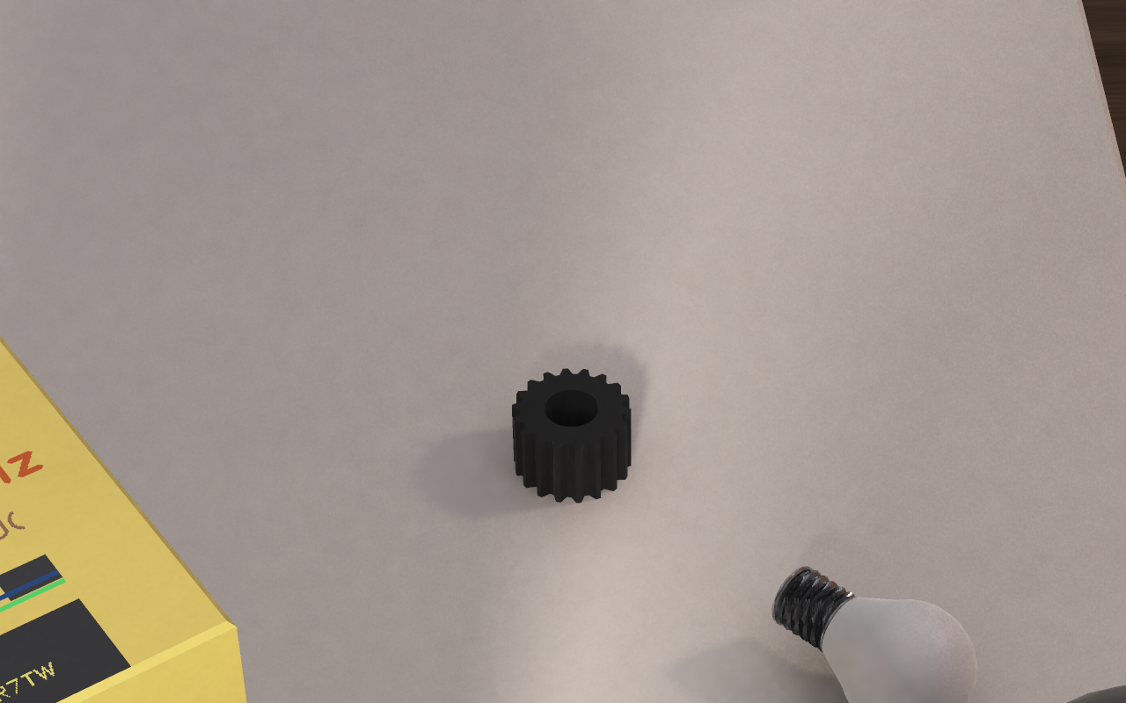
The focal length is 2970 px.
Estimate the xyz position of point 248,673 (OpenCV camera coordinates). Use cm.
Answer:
(-6.6, 6.8, 62.2)

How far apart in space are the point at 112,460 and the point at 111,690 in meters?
0.33

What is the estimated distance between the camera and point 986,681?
0.62m

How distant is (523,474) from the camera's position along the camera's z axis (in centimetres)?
66.0

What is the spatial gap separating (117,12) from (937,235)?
0.23m

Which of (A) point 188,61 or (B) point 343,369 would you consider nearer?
(B) point 343,369

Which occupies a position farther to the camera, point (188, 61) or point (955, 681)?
point (188, 61)

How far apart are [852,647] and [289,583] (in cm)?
12.6

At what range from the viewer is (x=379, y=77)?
0.78 metres

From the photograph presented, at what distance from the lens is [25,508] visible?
1.187 ft

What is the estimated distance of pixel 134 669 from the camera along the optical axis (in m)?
0.34

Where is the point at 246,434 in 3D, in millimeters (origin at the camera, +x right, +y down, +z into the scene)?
(-72, 19, 676)

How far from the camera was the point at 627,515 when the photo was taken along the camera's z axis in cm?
65.5

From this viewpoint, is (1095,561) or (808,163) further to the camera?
(808,163)

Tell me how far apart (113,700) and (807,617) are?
0.28 m

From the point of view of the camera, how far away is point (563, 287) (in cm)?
71.3

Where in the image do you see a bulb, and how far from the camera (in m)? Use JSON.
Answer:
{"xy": [880, 641], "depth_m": 0.591}

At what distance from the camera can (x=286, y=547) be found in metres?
0.65
